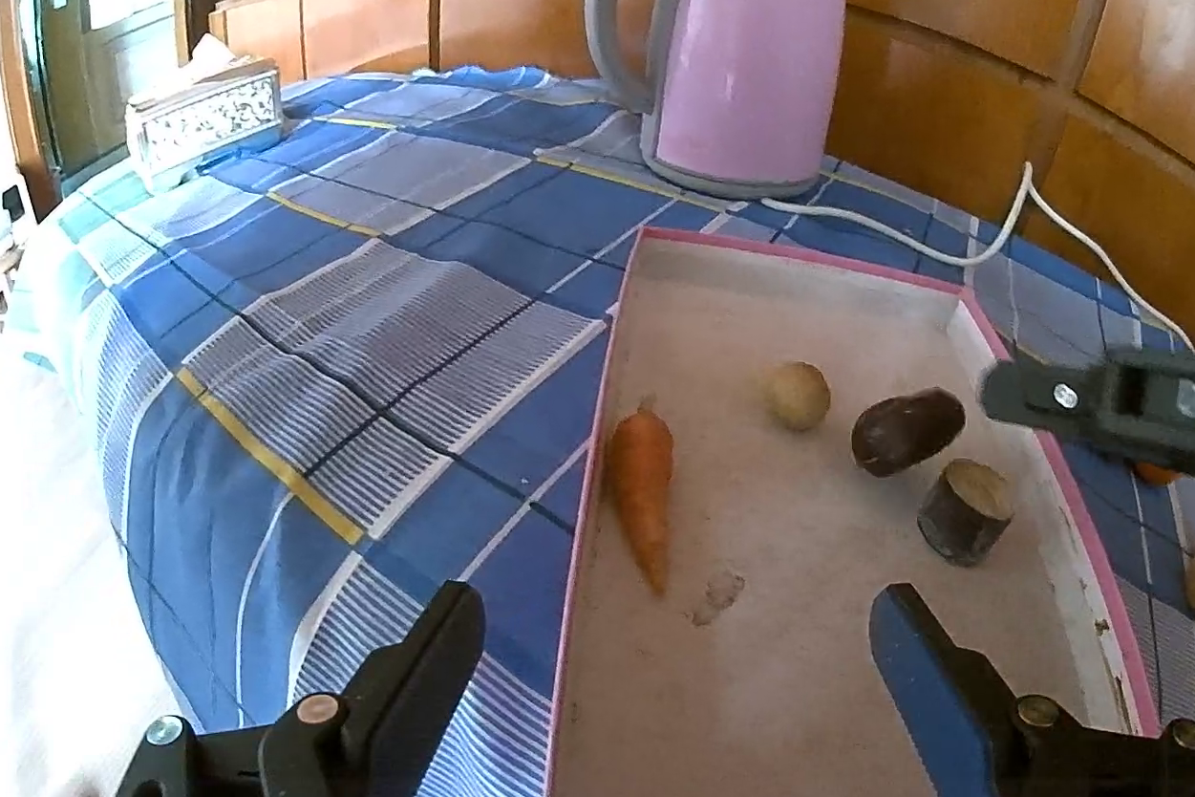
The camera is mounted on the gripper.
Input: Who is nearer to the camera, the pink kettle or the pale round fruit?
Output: The pale round fruit.
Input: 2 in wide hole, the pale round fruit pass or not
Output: Yes.
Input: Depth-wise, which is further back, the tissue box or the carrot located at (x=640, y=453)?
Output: The tissue box.
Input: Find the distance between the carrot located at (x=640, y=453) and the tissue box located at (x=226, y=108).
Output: 22.8 in.
